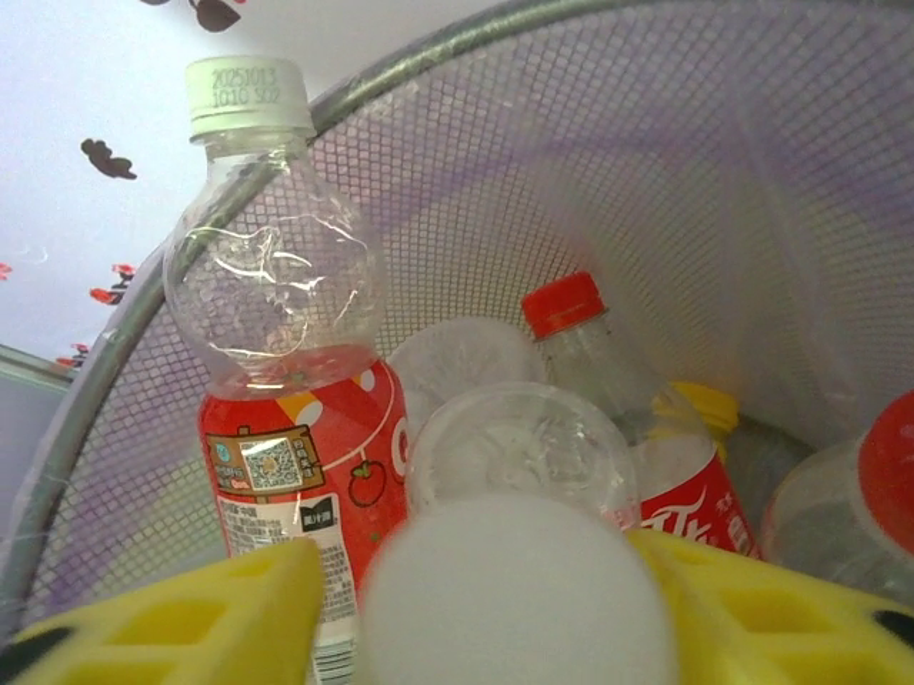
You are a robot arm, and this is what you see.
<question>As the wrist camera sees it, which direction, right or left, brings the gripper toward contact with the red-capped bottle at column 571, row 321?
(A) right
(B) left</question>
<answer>A</answer>
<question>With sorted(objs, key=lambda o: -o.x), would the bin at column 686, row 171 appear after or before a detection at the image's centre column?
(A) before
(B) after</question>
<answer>A</answer>
